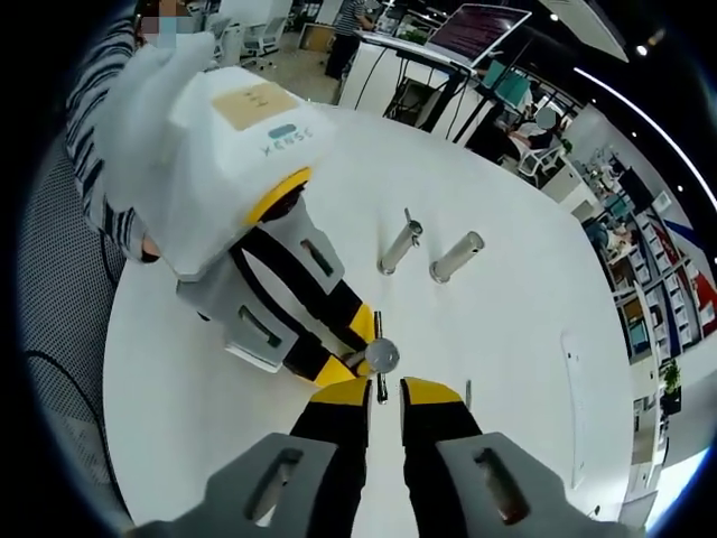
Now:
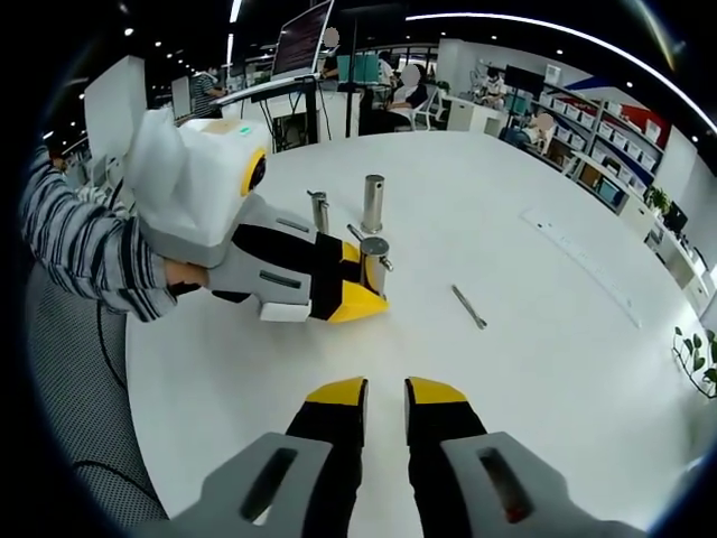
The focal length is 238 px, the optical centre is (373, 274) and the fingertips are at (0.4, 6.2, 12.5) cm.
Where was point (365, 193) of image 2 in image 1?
[456, 245]
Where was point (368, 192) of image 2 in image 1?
[460, 246]
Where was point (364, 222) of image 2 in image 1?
[437, 264]
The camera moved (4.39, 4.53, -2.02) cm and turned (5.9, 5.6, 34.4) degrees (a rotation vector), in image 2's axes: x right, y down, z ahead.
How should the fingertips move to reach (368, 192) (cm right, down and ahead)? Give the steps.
Match in image 1: (460, 246)
Lens distortion: too large to triangulate
Estimated depth ≈ 23.6 cm
Right of the camera ≈ -0.6 cm
Down from the camera ≈ -8.5 cm
From the fingertips = (right, down, depth) − fingertips = (-0.6, -8.5, 23.6) − (0.4, 6.2, 12.5) = (-1.0, -14.7, 11.1) cm
If I closed now, would that point be between the fingertips? no
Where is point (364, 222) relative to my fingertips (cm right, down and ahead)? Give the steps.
Match in image 1: (437, 264)
Lens distortion: small
Corrected for the turn = (437, 264) rotated by (-5.9, -5.6, -34.4) degrees = (404, 260)
Disparity in x = 404 − 364 = 40 px
Pixels from centre = 404 − 373 = 31 px
Depth = (focal length × move right − pixels from centre × move ahead) ÷ disparity = (238 × 4.39 − 31 × (-2.02)) ÷ 40 = (1044.82 − (-62.62)) ÷ 40 = 1107.44 ÷ 40 = 27.7 cm
Right of the camera = (x − centre x) × depth ÷ focal length = (364 − 373) × 27.7 ÷ 238 = -1.0 cm
Down from the camera = (y − centre y) × depth ÷ focal length = (222 − 274) × 27.7 ÷ 238 = -6.1 cm
From the fingertips = (right, down, depth) − fingertips = (-1.0, -6.1, 27.7) − (0.4, 6.2, 12.5) = (-1.4, -12.3, 15.2) cm
If I closed now, would that point be between the fingertips? no
